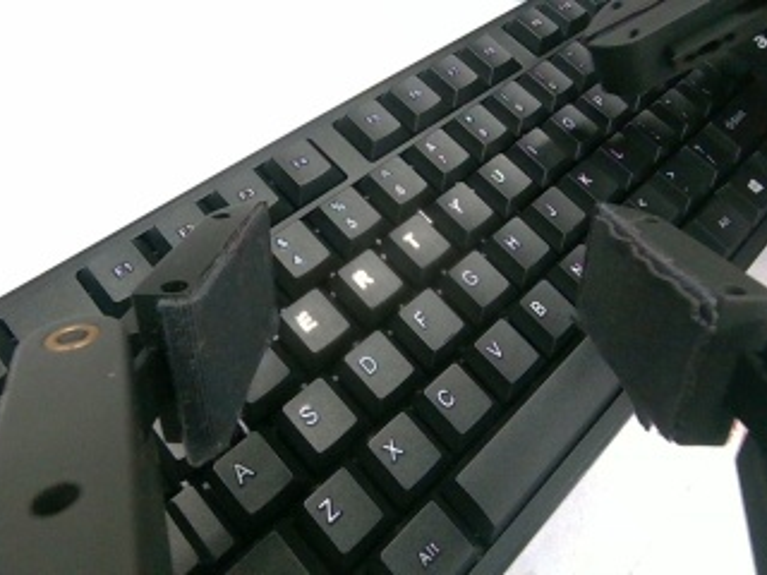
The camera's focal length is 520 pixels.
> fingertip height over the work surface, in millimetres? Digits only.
51
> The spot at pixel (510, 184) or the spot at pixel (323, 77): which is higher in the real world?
spot at pixel (510, 184)
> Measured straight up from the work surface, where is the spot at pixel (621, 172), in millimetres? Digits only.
20
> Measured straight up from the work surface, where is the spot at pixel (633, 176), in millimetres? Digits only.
20
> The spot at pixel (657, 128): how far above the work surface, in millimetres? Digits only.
21
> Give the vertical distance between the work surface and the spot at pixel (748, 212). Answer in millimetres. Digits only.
19
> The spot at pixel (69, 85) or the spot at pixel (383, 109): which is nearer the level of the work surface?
spot at pixel (69, 85)
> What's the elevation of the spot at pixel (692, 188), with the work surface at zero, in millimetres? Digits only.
20
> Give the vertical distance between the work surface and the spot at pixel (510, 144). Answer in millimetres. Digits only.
16
